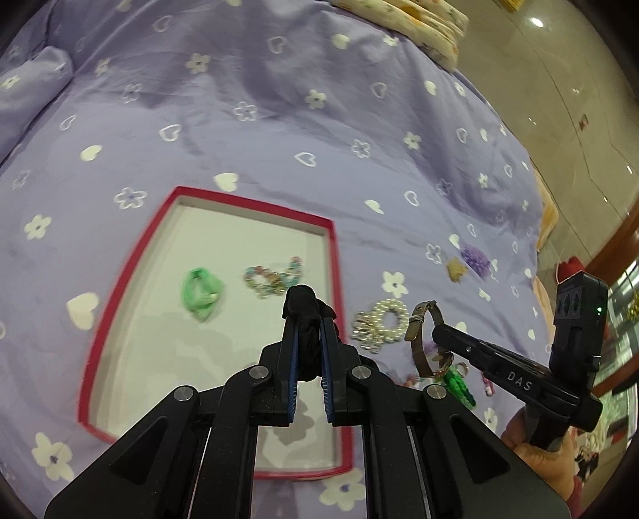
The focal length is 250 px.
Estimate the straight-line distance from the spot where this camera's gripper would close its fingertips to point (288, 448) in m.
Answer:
0.122

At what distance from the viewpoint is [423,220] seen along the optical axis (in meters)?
0.463

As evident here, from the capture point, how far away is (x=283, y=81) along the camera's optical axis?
366 mm

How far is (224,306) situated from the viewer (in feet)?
0.746

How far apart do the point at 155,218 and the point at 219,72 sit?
309 millimetres

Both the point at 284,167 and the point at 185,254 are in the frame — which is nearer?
the point at 185,254

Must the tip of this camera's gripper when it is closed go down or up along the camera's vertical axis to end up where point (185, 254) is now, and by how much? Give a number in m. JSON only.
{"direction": "up", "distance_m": 0.044}

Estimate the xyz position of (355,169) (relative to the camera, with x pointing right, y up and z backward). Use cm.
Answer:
(9.1, 17.9, -44.3)

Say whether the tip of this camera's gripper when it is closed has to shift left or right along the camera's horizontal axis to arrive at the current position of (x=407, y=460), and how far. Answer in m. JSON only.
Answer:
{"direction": "right", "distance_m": 0.023}

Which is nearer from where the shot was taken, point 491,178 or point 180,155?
point 180,155

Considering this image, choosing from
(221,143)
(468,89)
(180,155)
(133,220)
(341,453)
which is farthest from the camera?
(468,89)

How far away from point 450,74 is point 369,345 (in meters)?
0.716

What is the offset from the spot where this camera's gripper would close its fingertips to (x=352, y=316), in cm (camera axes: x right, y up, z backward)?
(5.0, -2.6, -14.2)

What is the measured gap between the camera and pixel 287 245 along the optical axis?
306 mm

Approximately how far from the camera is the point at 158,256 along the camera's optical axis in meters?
0.231

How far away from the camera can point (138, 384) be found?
14.8 centimetres

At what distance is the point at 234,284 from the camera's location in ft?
0.809

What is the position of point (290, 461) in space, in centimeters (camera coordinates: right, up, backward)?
(-1.4, -16.2, -15.2)

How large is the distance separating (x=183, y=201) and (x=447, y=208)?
22.50 inches

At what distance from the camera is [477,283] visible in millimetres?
414

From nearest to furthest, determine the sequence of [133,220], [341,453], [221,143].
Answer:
1. [341,453]
2. [133,220]
3. [221,143]

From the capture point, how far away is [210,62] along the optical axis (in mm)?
308

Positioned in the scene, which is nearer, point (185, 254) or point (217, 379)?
point (217, 379)

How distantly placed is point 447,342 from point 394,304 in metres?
0.116

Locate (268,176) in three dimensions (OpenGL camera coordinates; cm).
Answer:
(-6.2, 13.4, -36.3)

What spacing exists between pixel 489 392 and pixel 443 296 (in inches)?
7.01

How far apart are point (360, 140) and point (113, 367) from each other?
54.7 centimetres
